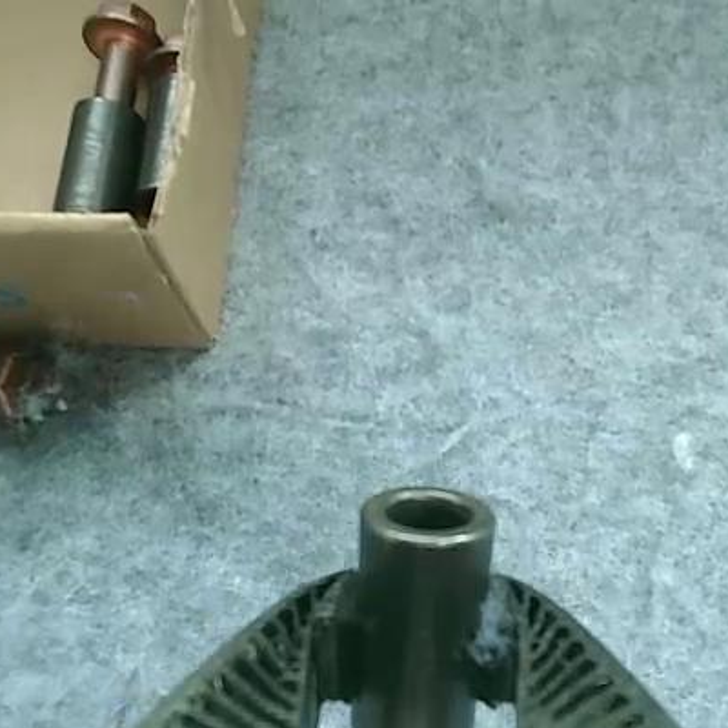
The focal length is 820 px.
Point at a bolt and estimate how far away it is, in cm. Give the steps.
Location: (121, 35)
Edges: (83, 34), (144, 63)
Size in the image = √((144 − 83)² + (63 − 34)²) = 68 px
True size ≈ 1.9 cm
Distance from the camera = focal length × true size ÷ size in the image = 820 × 1.9 ÷ 68 = 22.9 cm
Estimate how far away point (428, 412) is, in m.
0.201
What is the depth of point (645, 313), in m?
0.210
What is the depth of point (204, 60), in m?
0.185
